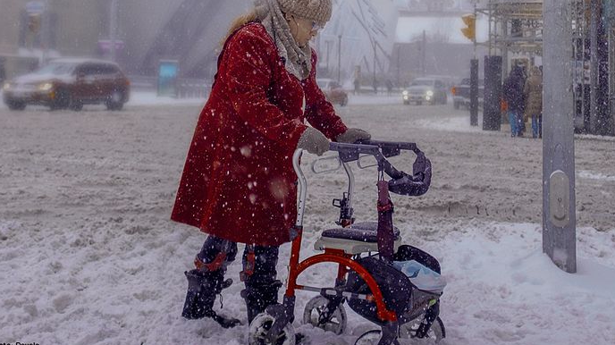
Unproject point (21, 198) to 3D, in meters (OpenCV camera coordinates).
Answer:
(-2.85, 0.26, 7.05)

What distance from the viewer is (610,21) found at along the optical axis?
49.5 feet

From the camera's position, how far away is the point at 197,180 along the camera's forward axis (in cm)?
312

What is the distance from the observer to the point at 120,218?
19.8ft

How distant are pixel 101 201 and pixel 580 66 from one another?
12.1 meters

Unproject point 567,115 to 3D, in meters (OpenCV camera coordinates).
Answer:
(1.57, -0.34, 4.25)

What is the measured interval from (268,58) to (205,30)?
52398mm

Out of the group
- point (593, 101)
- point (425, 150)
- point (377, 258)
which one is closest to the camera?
point (377, 258)

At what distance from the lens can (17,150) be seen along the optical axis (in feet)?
36.3

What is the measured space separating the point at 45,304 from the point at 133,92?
3315 cm

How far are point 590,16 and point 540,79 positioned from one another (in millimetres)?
1731

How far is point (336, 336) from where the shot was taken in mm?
3230

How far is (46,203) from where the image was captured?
6814mm

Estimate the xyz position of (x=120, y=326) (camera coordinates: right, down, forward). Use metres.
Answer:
(-0.89, 0.74, 3.38)

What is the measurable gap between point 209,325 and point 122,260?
4.97 ft

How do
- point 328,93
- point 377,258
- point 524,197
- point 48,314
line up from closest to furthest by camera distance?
point 377,258
point 48,314
point 524,197
point 328,93

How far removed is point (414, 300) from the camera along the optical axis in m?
2.80

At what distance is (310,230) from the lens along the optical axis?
5.63 metres

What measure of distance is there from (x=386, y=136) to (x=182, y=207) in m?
12.3

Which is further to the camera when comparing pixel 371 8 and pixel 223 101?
pixel 371 8

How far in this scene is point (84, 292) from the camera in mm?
3899

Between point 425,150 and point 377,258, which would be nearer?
point 377,258

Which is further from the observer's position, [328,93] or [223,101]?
[328,93]
